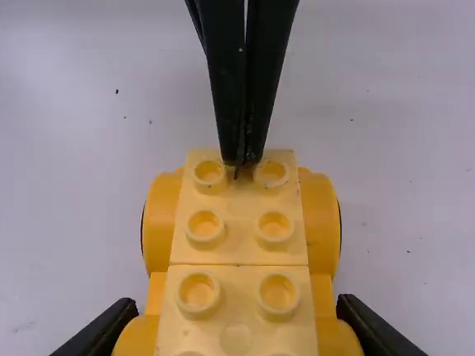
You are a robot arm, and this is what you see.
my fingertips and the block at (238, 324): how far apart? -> 3.0 centimeters.
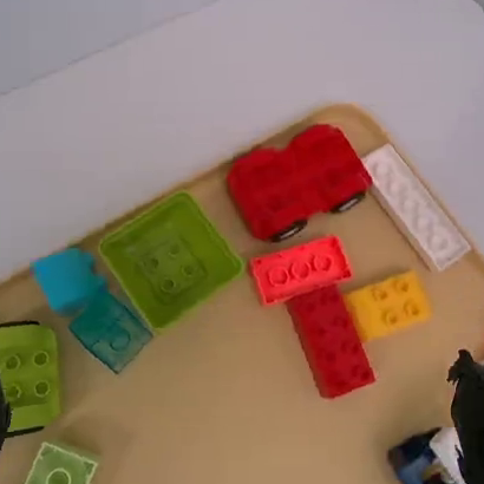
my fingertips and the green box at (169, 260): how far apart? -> 20.5 centimeters.
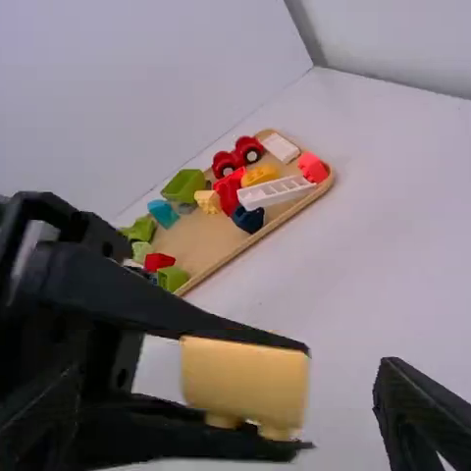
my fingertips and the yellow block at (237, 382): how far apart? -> 0.4 centimeters.
